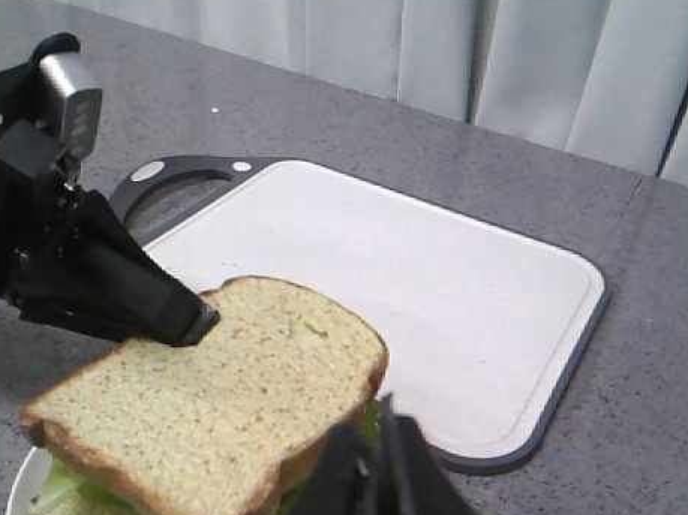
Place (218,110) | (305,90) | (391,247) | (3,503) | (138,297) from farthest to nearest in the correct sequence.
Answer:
(305,90), (218,110), (391,247), (3,503), (138,297)

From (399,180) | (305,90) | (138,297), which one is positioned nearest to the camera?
(138,297)

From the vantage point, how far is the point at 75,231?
33.1cm

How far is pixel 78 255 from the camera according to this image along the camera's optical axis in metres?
0.33

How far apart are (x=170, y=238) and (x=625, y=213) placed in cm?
38.6

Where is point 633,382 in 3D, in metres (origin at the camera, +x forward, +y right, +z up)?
(0.466, 0.184, -0.080)

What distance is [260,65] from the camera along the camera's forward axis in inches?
33.93

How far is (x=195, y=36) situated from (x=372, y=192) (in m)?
0.40

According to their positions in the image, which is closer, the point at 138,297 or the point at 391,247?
the point at 138,297

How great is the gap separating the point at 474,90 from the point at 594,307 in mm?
328

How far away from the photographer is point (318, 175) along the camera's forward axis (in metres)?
0.65

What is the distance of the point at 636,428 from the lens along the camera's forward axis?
433mm

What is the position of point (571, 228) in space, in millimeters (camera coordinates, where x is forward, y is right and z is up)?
(615, 191, 24)

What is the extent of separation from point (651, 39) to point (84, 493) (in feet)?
1.88

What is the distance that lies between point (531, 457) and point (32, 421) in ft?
0.85

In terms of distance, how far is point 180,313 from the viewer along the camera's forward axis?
0.34 metres

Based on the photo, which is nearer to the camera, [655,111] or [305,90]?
[655,111]

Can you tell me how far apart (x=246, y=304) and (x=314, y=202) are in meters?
0.25

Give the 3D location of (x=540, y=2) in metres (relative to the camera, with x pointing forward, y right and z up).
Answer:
(0.680, 0.179, 0.233)

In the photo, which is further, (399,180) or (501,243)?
(399,180)

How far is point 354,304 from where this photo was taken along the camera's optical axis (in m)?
0.50

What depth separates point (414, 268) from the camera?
54.0 cm

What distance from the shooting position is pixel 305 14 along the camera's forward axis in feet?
2.64
